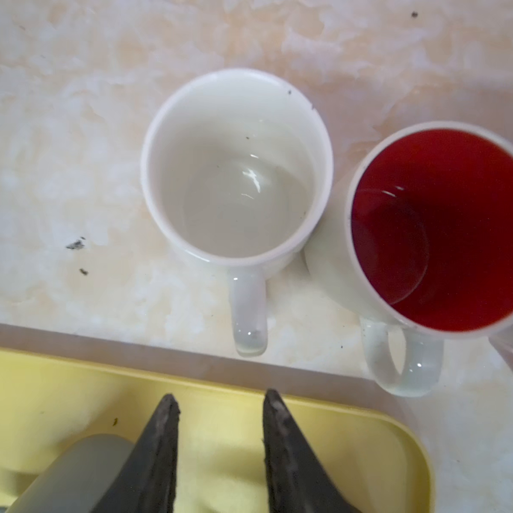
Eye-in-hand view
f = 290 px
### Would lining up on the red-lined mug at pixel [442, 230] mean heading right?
Yes.

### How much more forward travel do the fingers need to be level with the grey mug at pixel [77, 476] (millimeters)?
About 23 millimeters, forward only.

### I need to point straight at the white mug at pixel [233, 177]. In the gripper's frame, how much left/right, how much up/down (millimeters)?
Go 8 millimeters right and 37 millimeters up.

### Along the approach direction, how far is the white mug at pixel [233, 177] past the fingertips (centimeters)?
The white mug at pixel [233, 177]: 14.4 centimeters.

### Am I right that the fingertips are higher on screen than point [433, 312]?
No.

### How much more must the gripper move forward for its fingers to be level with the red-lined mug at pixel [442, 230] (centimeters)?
About 9.7 centimeters along the axis.

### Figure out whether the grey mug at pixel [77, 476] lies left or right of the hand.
left

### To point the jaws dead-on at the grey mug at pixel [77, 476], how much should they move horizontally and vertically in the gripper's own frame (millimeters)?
The gripper should go 77 millimeters left and 83 millimeters down.

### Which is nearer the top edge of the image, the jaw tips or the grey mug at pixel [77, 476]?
The jaw tips are nearer the top of the image than the grey mug at pixel [77, 476].

